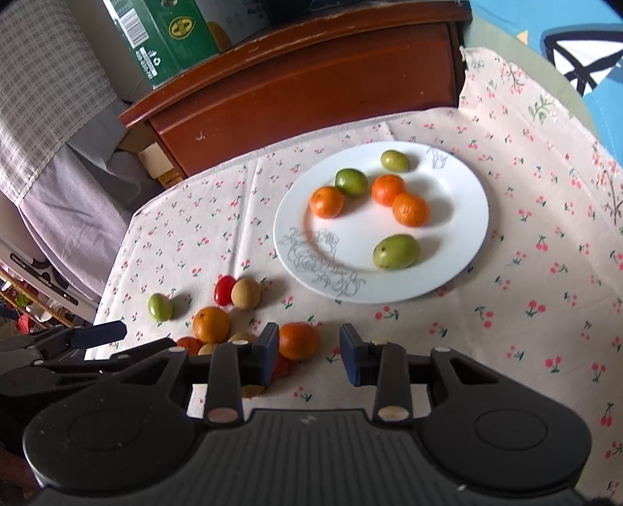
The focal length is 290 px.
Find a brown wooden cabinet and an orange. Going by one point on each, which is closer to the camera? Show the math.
Brown wooden cabinet: pixel (304, 90), depth ≈ 32.9 cm
Orange: pixel (298, 341), depth ≈ 19.5 cm
Comparison: 19.5 < 32.9
Answer: orange
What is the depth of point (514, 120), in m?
0.23
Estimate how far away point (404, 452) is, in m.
0.04
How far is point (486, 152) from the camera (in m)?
0.27
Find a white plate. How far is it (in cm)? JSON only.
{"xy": [460, 268], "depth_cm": 19.5}
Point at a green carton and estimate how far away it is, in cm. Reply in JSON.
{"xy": [163, 39], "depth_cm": 24.2}
